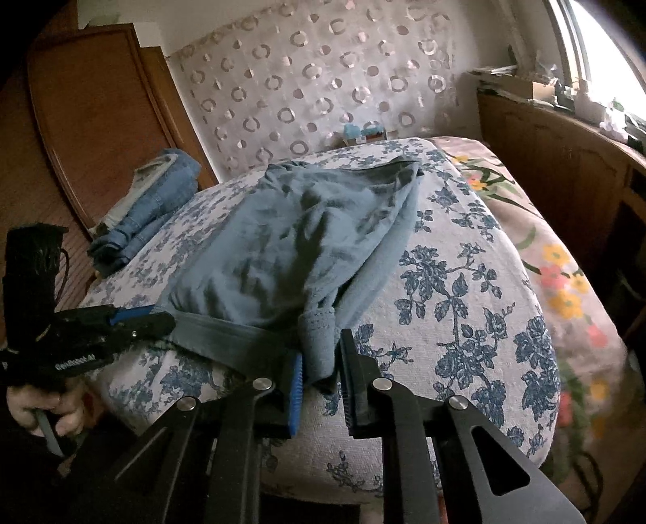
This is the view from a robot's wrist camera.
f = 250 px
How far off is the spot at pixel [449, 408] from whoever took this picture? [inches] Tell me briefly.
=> Estimated at 2.4 inches.
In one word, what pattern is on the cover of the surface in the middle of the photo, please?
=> Floral
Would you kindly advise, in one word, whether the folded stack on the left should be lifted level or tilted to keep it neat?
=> Level
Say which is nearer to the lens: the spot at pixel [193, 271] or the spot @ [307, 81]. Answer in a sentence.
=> I'd say the spot at pixel [193, 271].
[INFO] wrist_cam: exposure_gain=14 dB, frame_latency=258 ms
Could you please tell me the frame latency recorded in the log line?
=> The frame latency recorded is 258 ms.
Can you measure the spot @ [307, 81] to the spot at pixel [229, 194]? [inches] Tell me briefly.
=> About 68.2 inches, straight-line.
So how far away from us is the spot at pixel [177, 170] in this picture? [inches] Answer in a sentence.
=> Its depth is about 17.2 inches.
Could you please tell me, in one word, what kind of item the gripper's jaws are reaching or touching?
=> Garment
